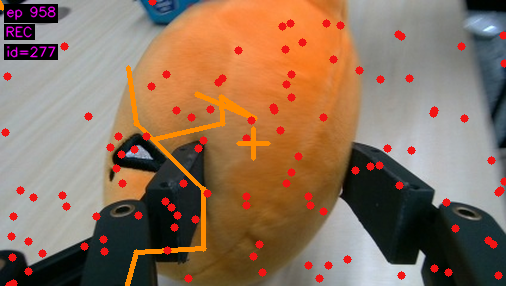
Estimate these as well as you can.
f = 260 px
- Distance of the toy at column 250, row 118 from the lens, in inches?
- Looks like 3.1 in.
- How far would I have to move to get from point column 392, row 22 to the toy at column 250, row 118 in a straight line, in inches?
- It comes to 11.1 in.
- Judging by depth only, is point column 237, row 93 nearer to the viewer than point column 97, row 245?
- Nope.
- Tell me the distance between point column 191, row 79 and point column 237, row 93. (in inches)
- ~0.7 in
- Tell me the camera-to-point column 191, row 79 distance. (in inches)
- Maybe 3.4 in.
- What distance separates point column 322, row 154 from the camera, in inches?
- Point column 322, row 154 sits about 3.2 in away.
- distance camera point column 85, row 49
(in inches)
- 11.8 in from the camera.
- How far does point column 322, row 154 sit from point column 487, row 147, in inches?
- About 6.8 in apart.
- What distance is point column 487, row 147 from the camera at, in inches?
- It's about 7.1 in away.
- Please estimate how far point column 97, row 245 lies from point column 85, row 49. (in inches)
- My estimate is 12.8 in.
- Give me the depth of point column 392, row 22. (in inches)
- 11.0 in.
